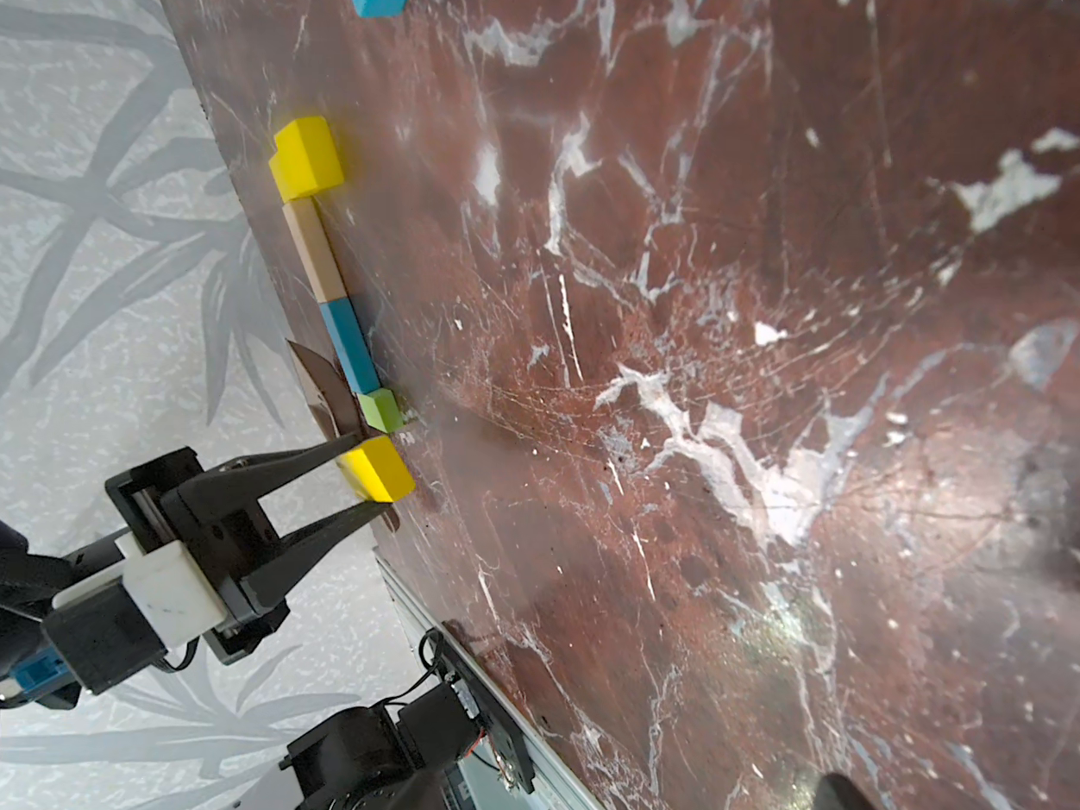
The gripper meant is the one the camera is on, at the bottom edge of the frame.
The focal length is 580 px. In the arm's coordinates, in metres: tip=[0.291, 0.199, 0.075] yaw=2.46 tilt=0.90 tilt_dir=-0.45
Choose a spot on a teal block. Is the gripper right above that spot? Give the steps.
Teal block: at (347, 337)
Spot straight below the gripper: (869, 582)
Gap right in the image ≈ -0.366 m
Gap up in the image ≈ -0.076 m, after correcting for the viewing angle (in raw pixels, the point is above the landing spot)
Image right, in the arm's axes = (cos(yaw), sin(yaw)) = (cos(2.46), sin(2.46)) = (-0.777, 0.630)
Image up, in the arm's axes = (-sin(yaw), cos(yaw)) = (-0.630, -0.777)
Move = gap right × image right + gap up × image up = -0.366 × (-0.777, 0.630) + (-0.076) × (-0.630, -0.777) = (0.332, -0.172) m
Goal = tip + move = (0.291, 0.199) + (0.332, -0.172) = (0.623, 0.027) m
Length of the move = √(0.332² + (-0.172)²) = 0.374 m
Lined up (within 0.02 m)? 0.374 ≥ 0.02, so no
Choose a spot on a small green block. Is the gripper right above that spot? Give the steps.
Small green block: at (381, 412)
Spot straight below the gripper: (869, 582)
Gap right in the image ≈ -0.327 m
Gap up in the image ≈ -0.113 m, after correcting for the viewing angle (in raw pixels, the point is above the landing spot)
Image right, in the arm's axes = (cos(yaw), sin(yaw)) = (cos(2.46), sin(2.46)) = (-0.777, 0.630)
Image up, in the arm's axes = (-sin(yaw), cos(yaw)) = (-0.630, -0.777)
Move = gap right × image right + gap up × image up = -0.327 × (-0.777, 0.630) + (-0.113) × (-0.630, -0.777) = (0.325, -0.118) m
Goal = tip + move = (0.291, 0.199) + (0.325, -0.118) = (0.616, 0.081) m
Length of the move = √(0.325² + (-0.118)²) = 0.346 m
Lined up (within 0.02 m)? 0.346 ≥ 0.02, so no
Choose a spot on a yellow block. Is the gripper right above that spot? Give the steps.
Yellow block: at (307, 168)
Spot straight below the gripper: (869, 582)
Gap right in the image ≈ -0.322 m
Gap up in the image ≈ 0.031 m
Image right, in the arm's axes = (cos(yaw), sin(yaw)) = (cos(2.46), sin(2.46)) = (-0.777, 0.630)
Image up, in the arm's axes = (-sin(yaw), cos(yaw)) = (-0.630, -0.777)
Move = gap right × image right + gap up × image up = -0.322 × (-0.777, 0.630) + 0.031 × (-0.630, -0.777) = (0.231, -0.227) m
Goal = tip + move = (0.291, 0.199) + (0.231, -0.227) = (0.522, -0.028) m
Length of the move = √(0.231² + (-0.227)²) = 0.324 m
Lined up (within 0.02 m)? 0.324 ≥ 0.02, so no
